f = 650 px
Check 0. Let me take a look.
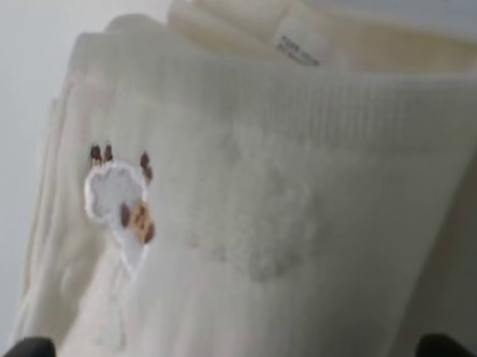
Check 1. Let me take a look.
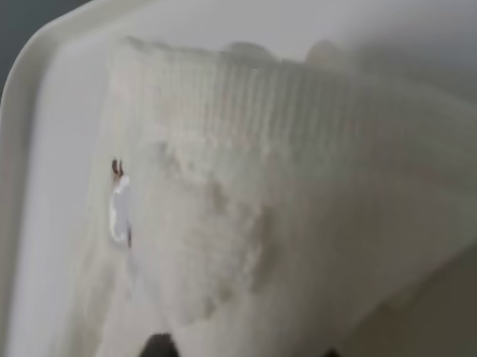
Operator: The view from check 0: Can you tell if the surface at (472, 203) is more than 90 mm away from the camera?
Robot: Yes
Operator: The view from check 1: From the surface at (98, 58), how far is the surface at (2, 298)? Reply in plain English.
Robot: Approximately 113 mm.
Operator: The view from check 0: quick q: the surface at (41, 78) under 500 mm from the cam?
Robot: Yes
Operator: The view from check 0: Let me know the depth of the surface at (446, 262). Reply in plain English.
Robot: Looks like 138 mm.
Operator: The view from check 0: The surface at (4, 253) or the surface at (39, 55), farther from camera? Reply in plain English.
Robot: The surface at (4, 253).
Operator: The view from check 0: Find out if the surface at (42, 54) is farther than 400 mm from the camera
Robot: No
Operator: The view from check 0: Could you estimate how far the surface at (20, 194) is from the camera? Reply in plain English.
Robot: It's about 292 mm away.
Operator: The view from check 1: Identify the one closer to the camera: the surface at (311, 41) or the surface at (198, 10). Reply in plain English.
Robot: Should be the surface at (311, 41).
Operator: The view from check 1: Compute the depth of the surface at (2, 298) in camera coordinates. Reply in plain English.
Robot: Roughly 284 mm.
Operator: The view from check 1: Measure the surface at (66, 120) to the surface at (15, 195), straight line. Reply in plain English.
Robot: Looks like 43 mm.
